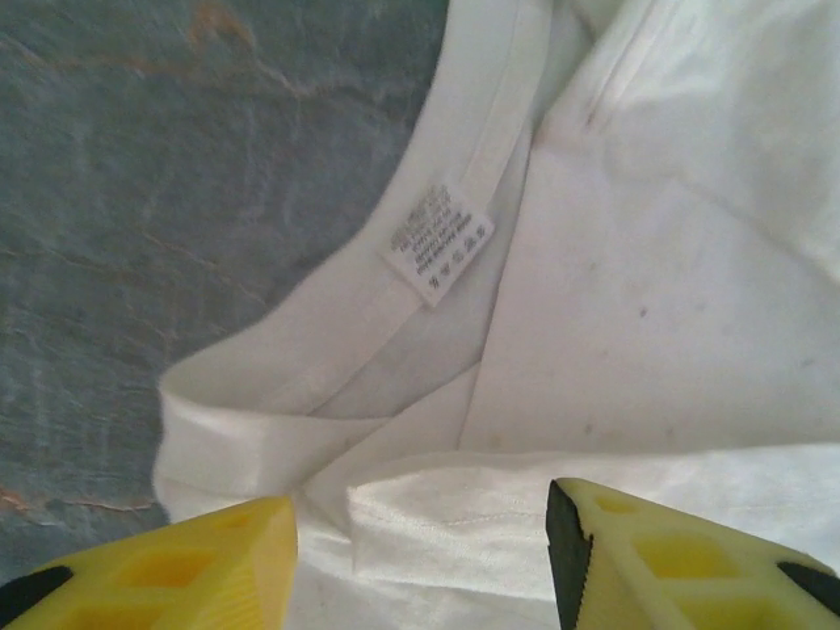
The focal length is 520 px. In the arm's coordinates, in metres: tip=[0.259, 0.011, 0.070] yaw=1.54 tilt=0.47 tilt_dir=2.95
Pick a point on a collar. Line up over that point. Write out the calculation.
Collar: at (315, 374)
Spot straight below the gripper: (409, 455)
Offset right in the picture ≈ -0.026 m
Offset up in the picture ≈ 0.019 m
Picture right, in the arm's axes = (cos(yaw), sin(yaw)) = (cos(1.54), sin(1.54)) = (0.031, 1.000)
Picture up, in the arm's axes = (-sin(yaw), cos(yaw)) = (-1.000, 0.031)
Move = offset right * picture right + offset up * picture up = -0.026 * (0.031, 1.000) + 0.019 * (-1.000, 0.031) = (-0.020, -0.025) m
New position = tip + move = (0.259, 0.011) + (-0.020, -0.025) = (0.239, -0.014) m
Distance to move = sqrt((-0.020)^2 + (-0.025)^2) = 0.032 m
Lined up to begin with (within 0.02 m)? 0.032 >= 0.02, so no
